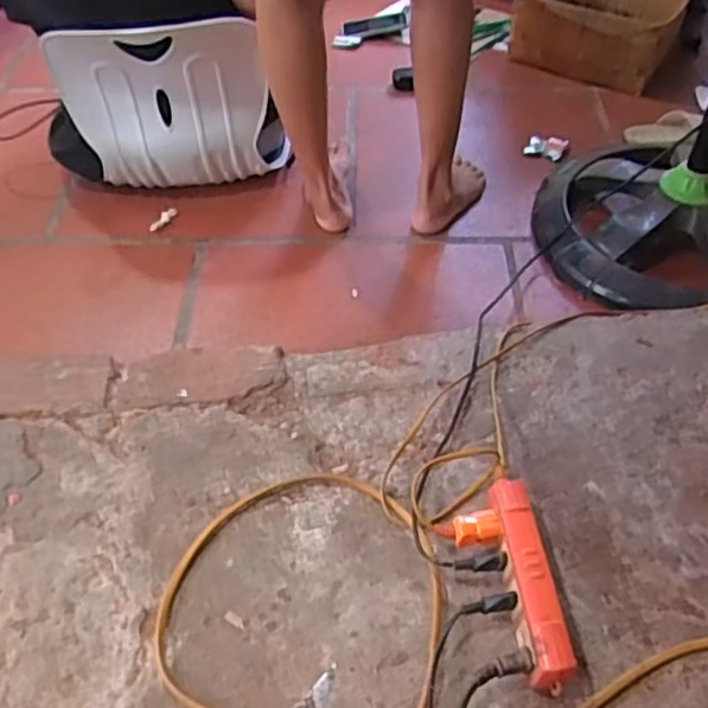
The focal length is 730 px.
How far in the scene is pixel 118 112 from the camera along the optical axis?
3.639 feet

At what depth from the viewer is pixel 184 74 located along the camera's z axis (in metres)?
1.067

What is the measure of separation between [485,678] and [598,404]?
0.348 m

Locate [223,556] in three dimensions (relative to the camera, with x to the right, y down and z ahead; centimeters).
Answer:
(-13.6, 21.2, 76.7)

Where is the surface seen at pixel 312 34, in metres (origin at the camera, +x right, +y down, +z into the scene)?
(-0.052, -0.402, 0.922)

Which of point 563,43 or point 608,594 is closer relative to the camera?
point 608,594

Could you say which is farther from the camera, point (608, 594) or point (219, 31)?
point (219, 31)

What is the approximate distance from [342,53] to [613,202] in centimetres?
71.3

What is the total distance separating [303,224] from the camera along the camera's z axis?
3.908 ft

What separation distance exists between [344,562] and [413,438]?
16.7 centimetres

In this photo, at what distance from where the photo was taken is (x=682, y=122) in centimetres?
122.2

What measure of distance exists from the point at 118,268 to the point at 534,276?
0.640m

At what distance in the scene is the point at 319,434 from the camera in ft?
2.826

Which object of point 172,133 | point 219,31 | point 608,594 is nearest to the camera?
point 608,594

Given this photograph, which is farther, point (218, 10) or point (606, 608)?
point (218, 10)

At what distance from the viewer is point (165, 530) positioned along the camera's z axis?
0.788m

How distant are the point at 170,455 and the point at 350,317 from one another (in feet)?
1.162

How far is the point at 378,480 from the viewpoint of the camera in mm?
812

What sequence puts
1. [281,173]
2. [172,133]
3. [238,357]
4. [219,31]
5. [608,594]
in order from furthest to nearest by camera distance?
[281,173], [172,133], [219,31], [238,357], [608,594]

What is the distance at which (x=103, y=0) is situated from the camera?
99.2 cm

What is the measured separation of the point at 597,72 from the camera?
1.372 meters

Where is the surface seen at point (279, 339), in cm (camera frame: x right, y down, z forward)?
(-10.8, -2.0, 105.6)

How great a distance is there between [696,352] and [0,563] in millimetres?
824
